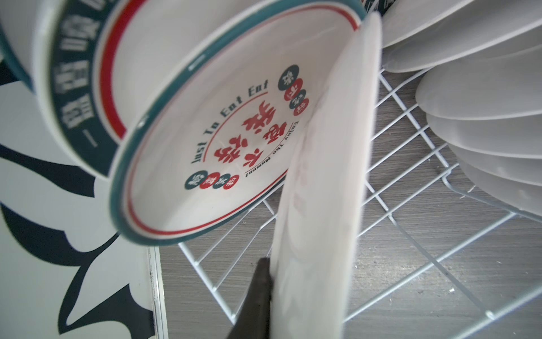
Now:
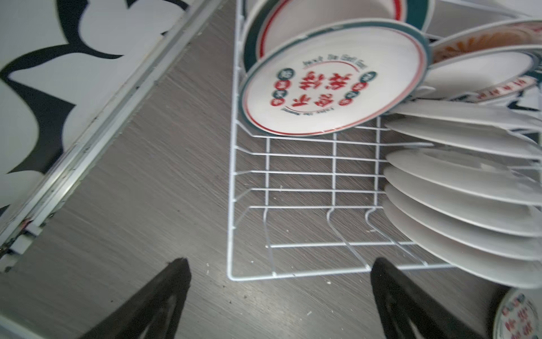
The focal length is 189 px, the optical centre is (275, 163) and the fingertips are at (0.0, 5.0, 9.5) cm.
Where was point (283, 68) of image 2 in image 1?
[184, 183]
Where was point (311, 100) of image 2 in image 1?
[261, 147]
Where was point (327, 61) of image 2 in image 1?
[214, 134]
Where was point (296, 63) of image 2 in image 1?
[187, 170]
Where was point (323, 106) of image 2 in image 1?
[283, 132]
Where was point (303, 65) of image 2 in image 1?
[199, 161]
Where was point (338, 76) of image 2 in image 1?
[254, 117]
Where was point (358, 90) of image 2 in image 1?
[297, 91]
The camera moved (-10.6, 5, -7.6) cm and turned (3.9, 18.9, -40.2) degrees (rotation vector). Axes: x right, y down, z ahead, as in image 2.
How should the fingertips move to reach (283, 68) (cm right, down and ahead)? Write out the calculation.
Same point in image 1: (184, 183)
Lens distortion: small
With the camera's turn undone = (184, 183) rotated by (-3.9, -18.9, 40.2) degrees = (102, 97)
Parallax in x = 102 − 283 = -181 px
Pixels from centre = 102 − 275 = -173 px
Depth = (focal length × move right − pixels from centre × move ahead) / parallax = (189 × (-10.6) − (-173) × (-7.6)) / (-181) = (-2003.4 − 1314.8) / (-181) = -3318.2 / (-181) = 18.3 cm
Right of the camera ≈ 0.7 cm
Down from the camera ≈ -8.6 cm
Offset = (right, down, depth) − fingertips = (0.7, -8.6, 18.3) − (0.0, 5.0, 9.5) = (0.7, -13.6, 8.8) cm
Would closing now pinch that exact spot? no
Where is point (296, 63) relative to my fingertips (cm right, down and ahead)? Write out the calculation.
Same point in image 1: (187, 170)
Lens distortion: small
With the camera's turn undone = (187, 170) rotated by (-3.9, -18.9, 40.2) degrees = (118, 89)
Parallax in x = 118 − 296 = -178 px
Pixels from centre = 118 − 275 = -157 px
Depth = (focal length × move right − pixels from centre × move ahead) / parallax = (189 × (-10.6) − (-157) × (-7.6)) / (-178) = (-2003.4 − 1193.2) / (-178) = -3196.6 / (-178) = 18.0 cm
Right of the camera ≈ 2.0 cm
Down from the camera ≈ -8.9 cm
Offset = (right, down, depth) − fingertips = (2.0, -8.9, 18.0) − (0.0, 5.0, 9.5) = (2.0, -13.9, 8.5) cm
Would closing now pinch that exact spot? no
